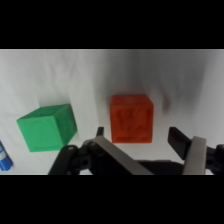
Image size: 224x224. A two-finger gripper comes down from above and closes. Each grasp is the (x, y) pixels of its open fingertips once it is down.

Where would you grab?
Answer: [[104, 117], [156, 116]]

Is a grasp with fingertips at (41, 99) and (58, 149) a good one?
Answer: Yes

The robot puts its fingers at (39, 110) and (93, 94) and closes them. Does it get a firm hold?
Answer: No

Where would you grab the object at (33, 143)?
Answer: [[47, 99], [61, 148]]

